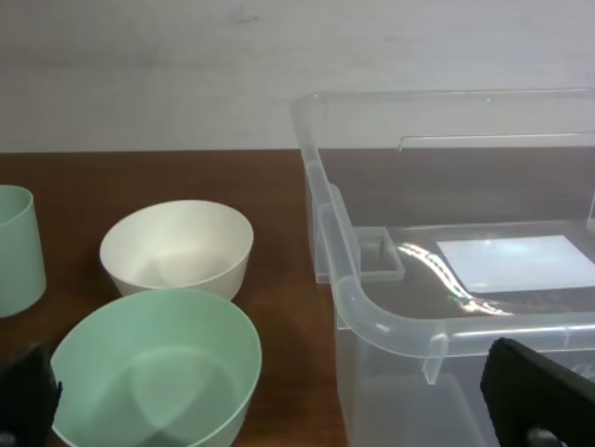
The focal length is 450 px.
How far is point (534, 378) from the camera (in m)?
0.078
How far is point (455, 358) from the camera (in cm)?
15.6
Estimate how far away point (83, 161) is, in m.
0.607
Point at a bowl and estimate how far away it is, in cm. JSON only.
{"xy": [179, 245], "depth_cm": 40.4}
